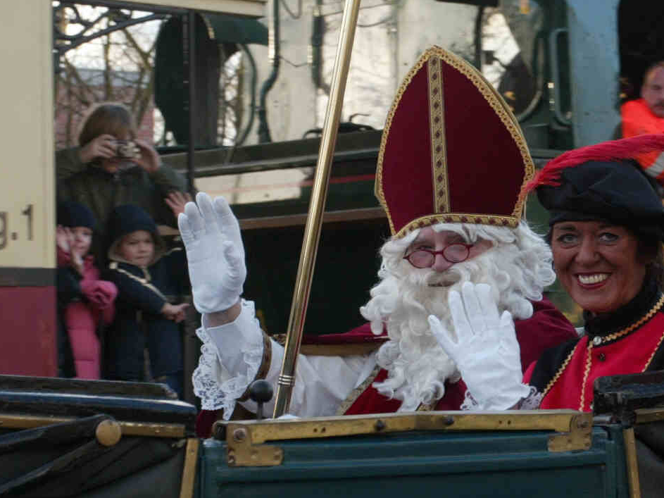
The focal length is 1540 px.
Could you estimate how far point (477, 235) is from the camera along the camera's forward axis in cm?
340

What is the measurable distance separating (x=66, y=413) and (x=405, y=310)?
1631 mm

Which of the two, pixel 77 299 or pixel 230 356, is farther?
pixel 77 299

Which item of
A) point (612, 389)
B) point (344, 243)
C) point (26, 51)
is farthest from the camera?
point (344, 243)

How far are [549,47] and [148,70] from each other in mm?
1516

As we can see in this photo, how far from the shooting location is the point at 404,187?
3498 mm

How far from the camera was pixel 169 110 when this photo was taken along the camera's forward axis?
588 cm

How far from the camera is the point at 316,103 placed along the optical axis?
22.4ft

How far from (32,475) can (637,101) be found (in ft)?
14.7

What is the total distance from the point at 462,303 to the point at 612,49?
10.7ft

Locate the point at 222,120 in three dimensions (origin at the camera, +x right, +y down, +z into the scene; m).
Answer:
(-0.52, -0.61, 7.37)

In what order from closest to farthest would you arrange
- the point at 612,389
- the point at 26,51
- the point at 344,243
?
the point at 612,389 → the point at 26,51 → the point at 344,243

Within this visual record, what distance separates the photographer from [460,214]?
3.42m

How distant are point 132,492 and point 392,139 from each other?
1.72m

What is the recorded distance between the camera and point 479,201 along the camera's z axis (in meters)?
3.46

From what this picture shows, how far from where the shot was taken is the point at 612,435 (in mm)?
2166

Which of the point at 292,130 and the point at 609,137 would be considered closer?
the point at 609,137

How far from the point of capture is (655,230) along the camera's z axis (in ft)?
9.72

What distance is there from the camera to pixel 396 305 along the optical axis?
3425 mm

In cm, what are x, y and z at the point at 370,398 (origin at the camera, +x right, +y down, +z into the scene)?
(9, 34, 350)

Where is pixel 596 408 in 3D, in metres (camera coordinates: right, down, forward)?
(0.38, 0.23, 2.21)

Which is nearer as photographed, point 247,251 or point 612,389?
point 612,389

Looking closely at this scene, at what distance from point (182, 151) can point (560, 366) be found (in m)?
3.32
